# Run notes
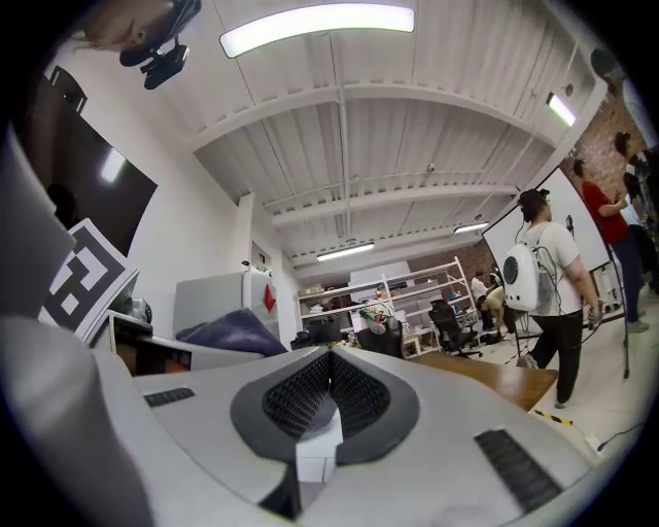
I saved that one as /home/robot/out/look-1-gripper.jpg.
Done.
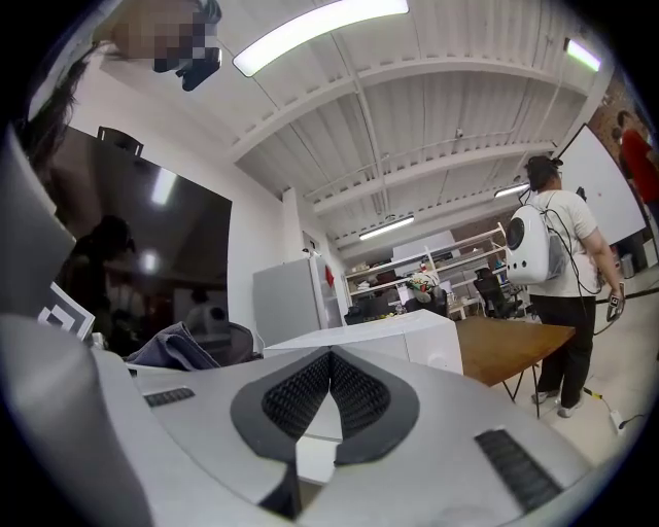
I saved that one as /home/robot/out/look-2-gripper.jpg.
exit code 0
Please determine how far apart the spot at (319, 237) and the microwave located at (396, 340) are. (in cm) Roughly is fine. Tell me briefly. Best guess: 233 cm.
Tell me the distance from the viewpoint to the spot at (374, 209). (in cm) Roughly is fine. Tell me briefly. Depth: 313 cm.
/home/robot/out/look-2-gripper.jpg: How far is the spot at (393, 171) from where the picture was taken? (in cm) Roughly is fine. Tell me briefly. That's 220 cm.
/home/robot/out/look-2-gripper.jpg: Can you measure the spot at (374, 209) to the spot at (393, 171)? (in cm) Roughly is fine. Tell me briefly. I'd say 99 cm.
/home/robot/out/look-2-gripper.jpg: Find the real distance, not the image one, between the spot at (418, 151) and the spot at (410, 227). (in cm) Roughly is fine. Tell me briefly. Roughly 224 cm.
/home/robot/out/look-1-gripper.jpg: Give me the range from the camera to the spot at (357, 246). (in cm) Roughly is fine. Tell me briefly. 302 cm.
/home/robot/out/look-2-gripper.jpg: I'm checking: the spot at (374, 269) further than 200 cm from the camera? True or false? True.
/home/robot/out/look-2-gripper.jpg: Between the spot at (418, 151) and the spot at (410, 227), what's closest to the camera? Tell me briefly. That would be the spot at (418, 151).
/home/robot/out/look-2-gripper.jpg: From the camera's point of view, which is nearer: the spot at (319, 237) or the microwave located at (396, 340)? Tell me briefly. That would be the microwave located at (396, 340).
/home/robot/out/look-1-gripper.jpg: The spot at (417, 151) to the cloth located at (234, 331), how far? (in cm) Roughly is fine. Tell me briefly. The distance is about 257 cm.
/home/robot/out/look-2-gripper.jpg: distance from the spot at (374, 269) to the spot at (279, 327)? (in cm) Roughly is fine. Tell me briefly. Around 285 cm.
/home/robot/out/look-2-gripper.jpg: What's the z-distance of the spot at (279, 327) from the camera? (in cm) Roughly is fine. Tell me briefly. It's about 102 cm away.
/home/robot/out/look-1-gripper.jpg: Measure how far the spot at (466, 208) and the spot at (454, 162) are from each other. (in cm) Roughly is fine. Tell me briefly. ~182 cm
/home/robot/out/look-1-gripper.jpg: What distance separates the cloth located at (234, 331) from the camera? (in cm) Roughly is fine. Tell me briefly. Maybe 12 cm.
